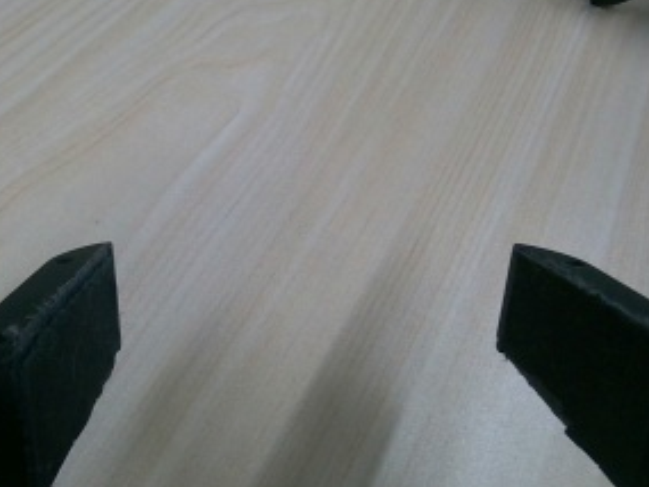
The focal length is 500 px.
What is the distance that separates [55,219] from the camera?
134 millimetres

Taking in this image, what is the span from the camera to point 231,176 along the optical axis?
15.2 cm

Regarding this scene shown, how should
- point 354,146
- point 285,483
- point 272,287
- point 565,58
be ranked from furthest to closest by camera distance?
point 565,58 > point 354,146 > point 272,287 > point 285,483

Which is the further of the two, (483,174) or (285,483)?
(483,174)

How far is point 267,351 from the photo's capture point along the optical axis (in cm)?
12.9

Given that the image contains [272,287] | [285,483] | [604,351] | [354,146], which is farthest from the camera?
[354,146]

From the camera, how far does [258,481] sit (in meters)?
0.115

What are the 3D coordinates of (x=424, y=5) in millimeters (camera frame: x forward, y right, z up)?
(209, 41, 98)

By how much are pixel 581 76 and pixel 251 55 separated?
12.9 centimetres

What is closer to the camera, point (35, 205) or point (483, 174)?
point (35, 205)

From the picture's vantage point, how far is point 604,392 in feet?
0.257

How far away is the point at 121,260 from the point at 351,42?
0.120m

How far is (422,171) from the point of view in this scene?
167 millimetres

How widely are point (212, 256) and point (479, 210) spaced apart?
0.281ft

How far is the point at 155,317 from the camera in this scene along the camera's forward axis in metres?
0.127

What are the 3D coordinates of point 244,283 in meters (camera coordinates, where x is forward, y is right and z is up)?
(0.137, -0.023, -0.011)

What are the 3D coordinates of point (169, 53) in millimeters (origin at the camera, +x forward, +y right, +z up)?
(170, -55, 68)

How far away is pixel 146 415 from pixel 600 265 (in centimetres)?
14.0

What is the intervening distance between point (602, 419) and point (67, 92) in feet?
0.546

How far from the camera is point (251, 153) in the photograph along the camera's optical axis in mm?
157

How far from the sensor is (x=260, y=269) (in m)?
0.140

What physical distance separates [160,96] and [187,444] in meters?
0.110

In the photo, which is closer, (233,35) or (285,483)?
(285,483)
